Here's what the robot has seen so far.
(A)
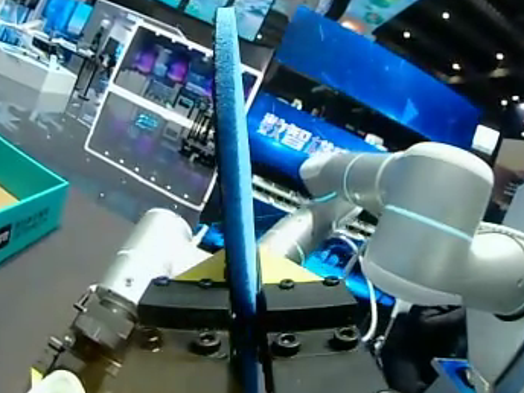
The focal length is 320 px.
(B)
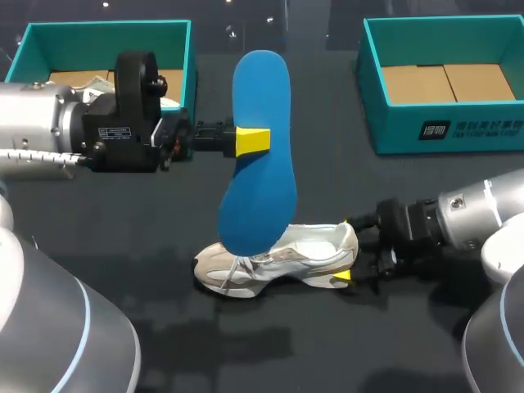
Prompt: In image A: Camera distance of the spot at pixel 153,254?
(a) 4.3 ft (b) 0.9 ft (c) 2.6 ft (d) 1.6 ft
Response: d

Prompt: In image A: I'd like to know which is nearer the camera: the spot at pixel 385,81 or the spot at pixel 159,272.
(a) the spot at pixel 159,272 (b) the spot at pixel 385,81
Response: a

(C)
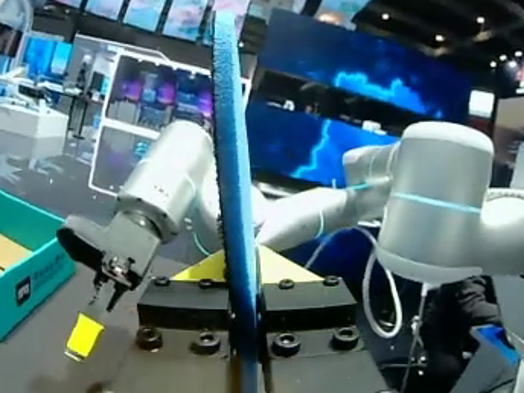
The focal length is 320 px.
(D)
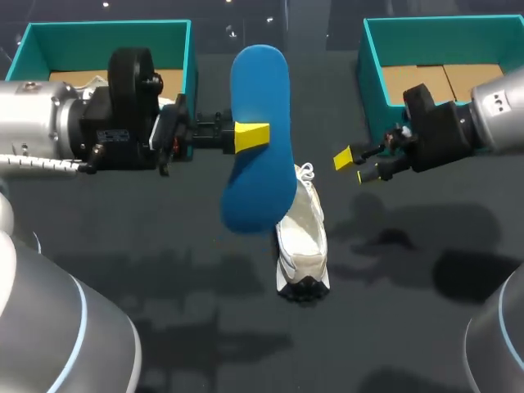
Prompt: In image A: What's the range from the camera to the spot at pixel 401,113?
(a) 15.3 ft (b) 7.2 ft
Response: b

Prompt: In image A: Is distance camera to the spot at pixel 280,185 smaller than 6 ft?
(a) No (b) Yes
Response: a

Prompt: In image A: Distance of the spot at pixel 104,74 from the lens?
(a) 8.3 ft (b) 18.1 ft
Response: b

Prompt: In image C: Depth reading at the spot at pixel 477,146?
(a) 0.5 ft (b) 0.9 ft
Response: b

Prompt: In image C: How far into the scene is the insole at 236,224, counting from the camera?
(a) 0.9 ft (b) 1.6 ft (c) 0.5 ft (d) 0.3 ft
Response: d

